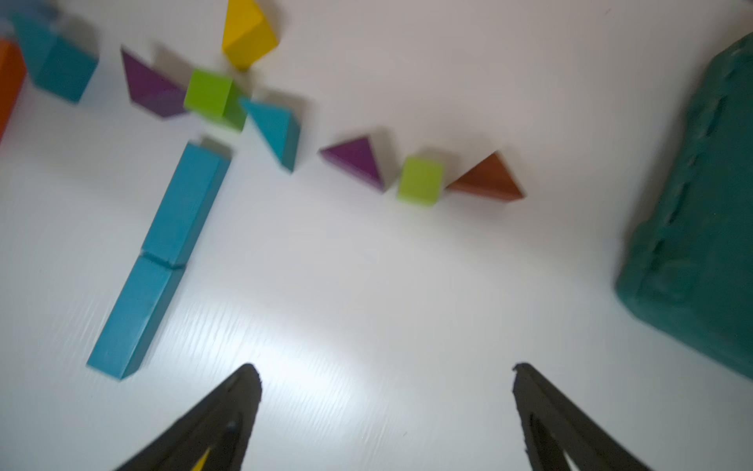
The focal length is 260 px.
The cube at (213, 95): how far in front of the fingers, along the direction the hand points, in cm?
16.0 cm

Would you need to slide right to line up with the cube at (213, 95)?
No

